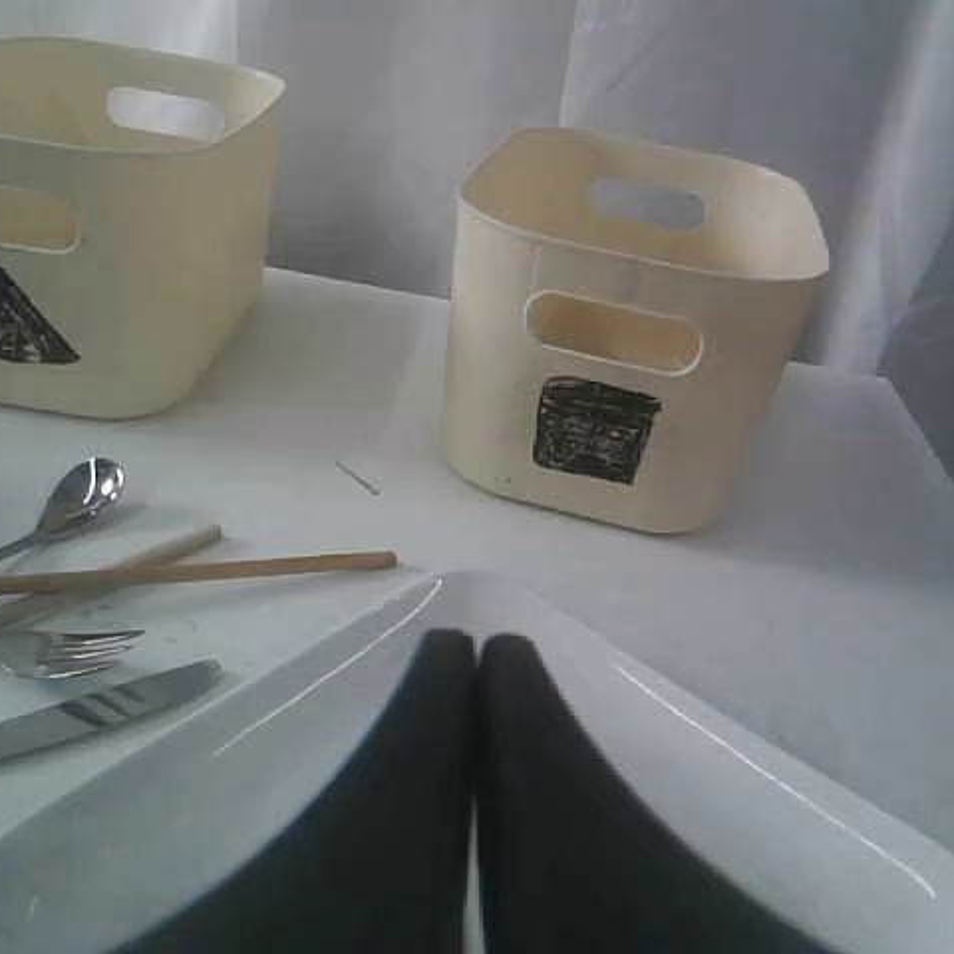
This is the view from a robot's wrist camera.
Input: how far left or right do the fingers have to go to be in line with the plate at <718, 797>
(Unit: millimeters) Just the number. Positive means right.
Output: 86
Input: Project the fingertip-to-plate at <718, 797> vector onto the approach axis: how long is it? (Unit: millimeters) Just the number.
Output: 173
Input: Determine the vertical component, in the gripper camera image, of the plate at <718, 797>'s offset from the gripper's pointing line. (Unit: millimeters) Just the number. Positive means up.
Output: -164
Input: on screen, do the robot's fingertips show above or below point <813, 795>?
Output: above
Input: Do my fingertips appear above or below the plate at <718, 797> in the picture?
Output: above
